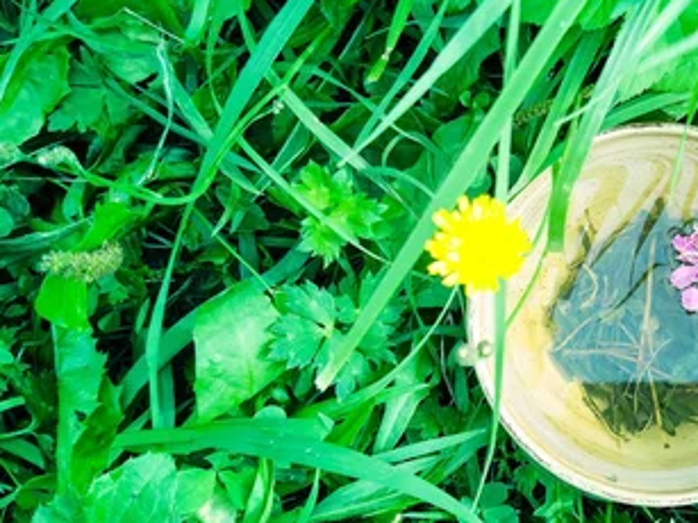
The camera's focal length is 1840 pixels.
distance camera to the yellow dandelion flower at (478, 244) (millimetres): 409
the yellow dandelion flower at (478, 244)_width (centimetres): 2
